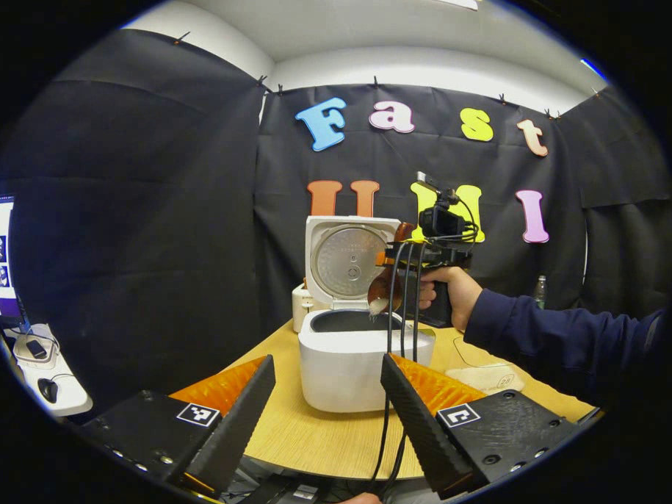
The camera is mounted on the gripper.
1. Give the depth of the white rice cooker located at <356, 359> relative to the camera. Use cm. Leave out the unit.
28
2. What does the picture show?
A wide-angle view from a gripper shows a white rice cooker with its lid up on a wooden table, a person's hand holding a black and orange device beside it, and colourful letters on black curtains behind.
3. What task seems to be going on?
Someone seems to be using a hand-held gripper at a rice cooker.
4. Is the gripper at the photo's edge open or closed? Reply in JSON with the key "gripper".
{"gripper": "open"}
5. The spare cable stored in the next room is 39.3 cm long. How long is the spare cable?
The spare cable is 39.3 cm long.
